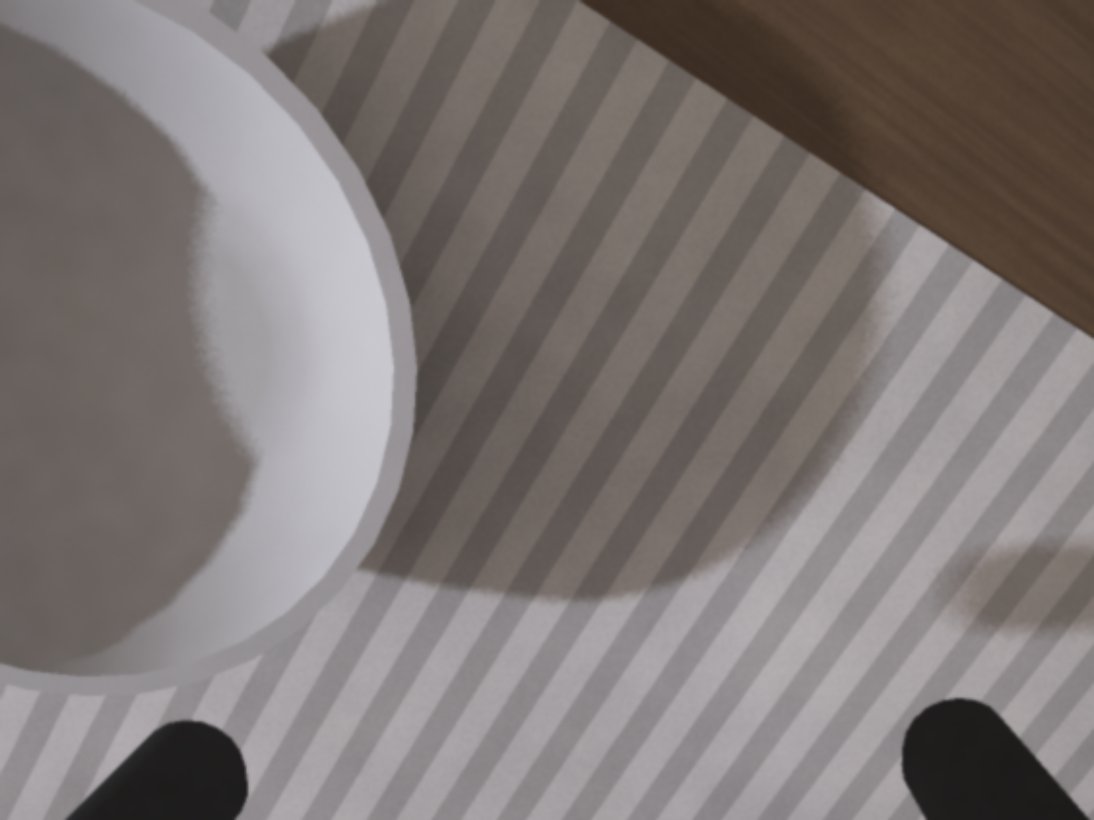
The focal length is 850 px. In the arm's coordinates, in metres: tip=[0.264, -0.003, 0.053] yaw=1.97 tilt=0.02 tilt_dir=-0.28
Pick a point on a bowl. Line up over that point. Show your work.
Bowl: at (181, 349)
Spot straight below the gripper: (589, 609)
Error right in the image ≈ -0.062 m
Error up in the image ≈ 0.047 m
Image right, in the arm's axes = (cos(yaw), sin(yaw)) = (cos(1.97), sin(1.97)) = (-0.389, 0.921)
Image up, in the arm's axes = (-sin(yaw), cos(yaw)) = (-0.921, -0.389)
Move = error right × image right + error up × image up = -0.062 × (-0.389, 0.921) + 0.047 × (-0.921, -0.389) = (-0.019, -0.075) m
Goal = tip + move = (0.264, -0.003) + (-0.019, -0.075) = (0.245, -0.078) m
Distance to move = √((-0.019)² + (-0.075)²) = 0.077 m
Lined up already (within 0.02 m)? 0.077 ≥ 0.02, so no
